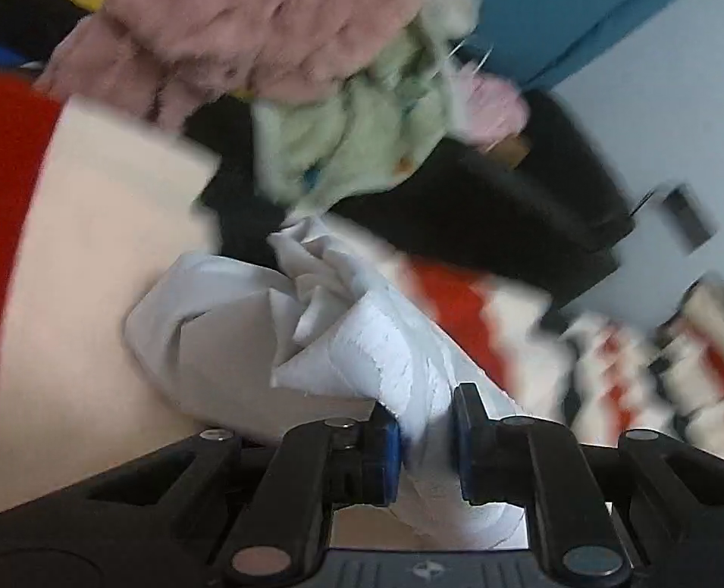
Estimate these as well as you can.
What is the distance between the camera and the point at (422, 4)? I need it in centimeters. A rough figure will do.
90 cm

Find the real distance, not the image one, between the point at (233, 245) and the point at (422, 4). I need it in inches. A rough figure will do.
30 in

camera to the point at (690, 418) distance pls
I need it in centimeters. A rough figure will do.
81 cm

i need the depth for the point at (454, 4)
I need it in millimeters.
1189 mm

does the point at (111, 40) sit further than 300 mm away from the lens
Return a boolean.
true

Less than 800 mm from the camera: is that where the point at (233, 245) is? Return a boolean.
true

